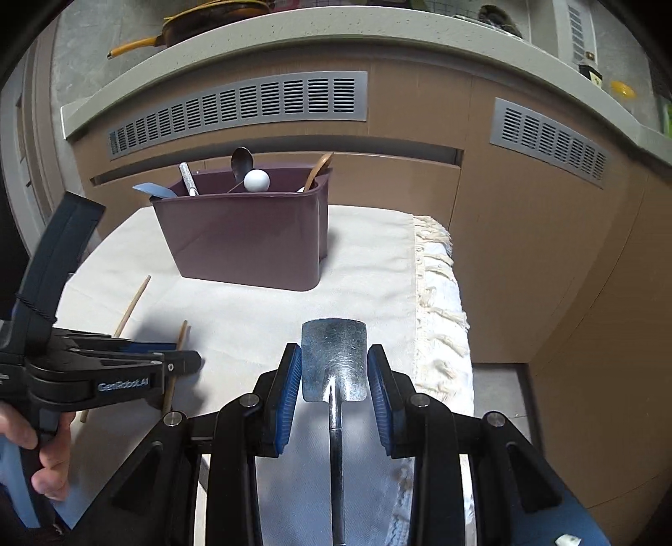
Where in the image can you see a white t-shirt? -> white t-shirt not visible
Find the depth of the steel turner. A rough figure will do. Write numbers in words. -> thirteen centimetres
